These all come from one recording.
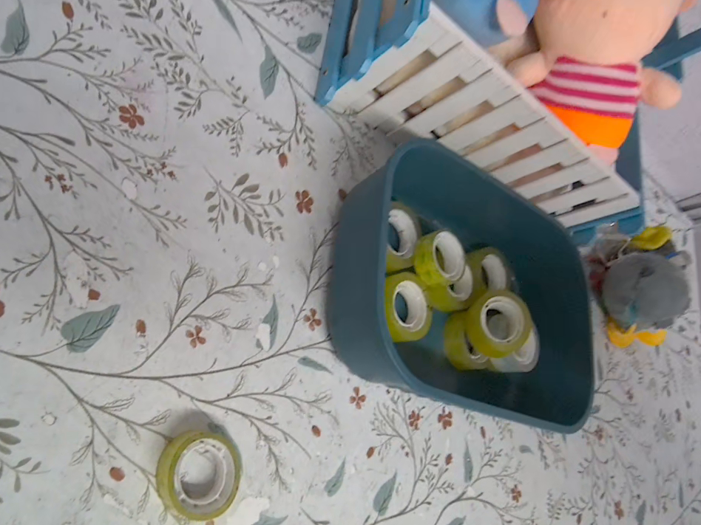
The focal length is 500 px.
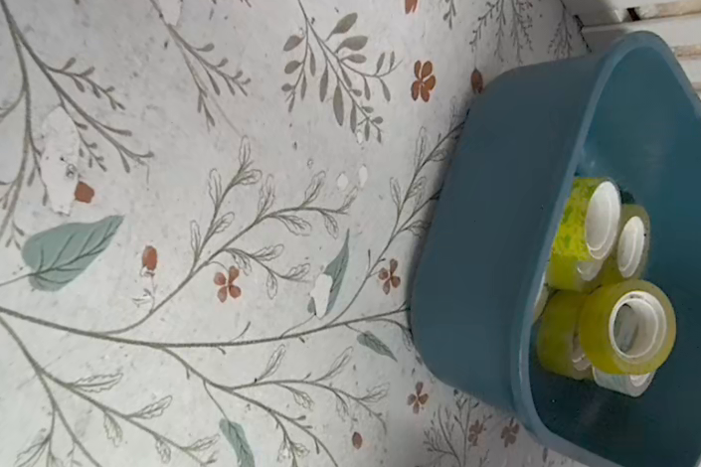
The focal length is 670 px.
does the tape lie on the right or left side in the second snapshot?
Right
